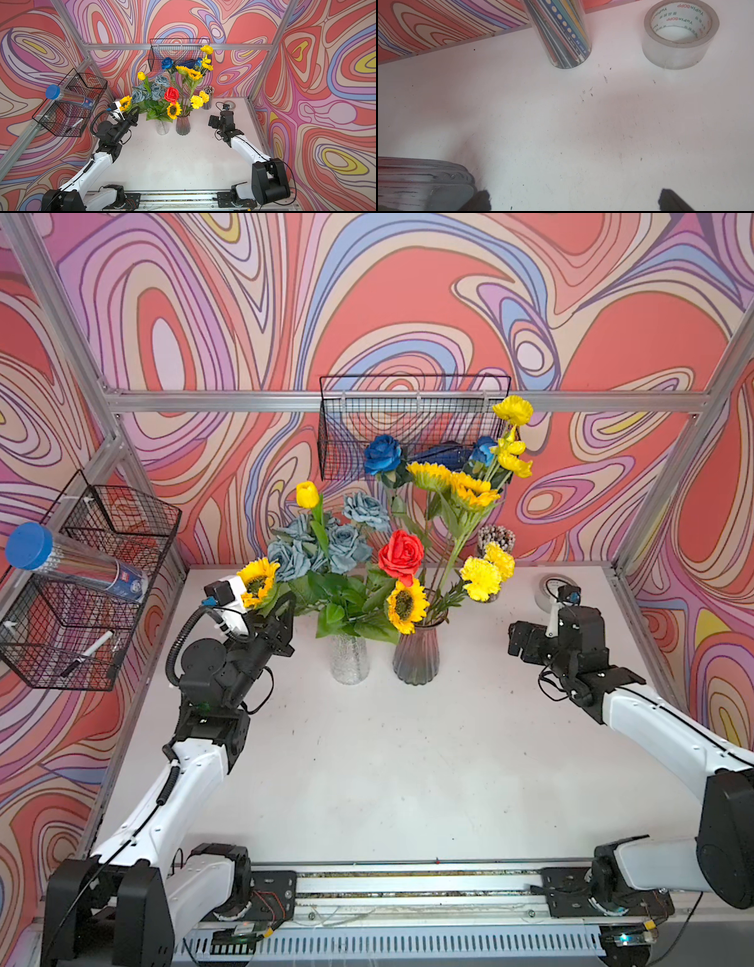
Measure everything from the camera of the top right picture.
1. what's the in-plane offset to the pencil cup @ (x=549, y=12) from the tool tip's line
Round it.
4 cm left, 6 cm up
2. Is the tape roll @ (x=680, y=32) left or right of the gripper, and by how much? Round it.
18 cm right
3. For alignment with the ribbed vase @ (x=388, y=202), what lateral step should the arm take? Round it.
18 cm left
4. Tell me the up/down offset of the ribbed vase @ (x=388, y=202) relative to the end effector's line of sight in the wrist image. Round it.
8 cm down
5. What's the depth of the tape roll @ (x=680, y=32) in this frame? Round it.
32 cm
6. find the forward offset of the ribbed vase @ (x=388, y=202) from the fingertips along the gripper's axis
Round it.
5 cm
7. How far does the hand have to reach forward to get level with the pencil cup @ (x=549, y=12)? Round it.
21 cm
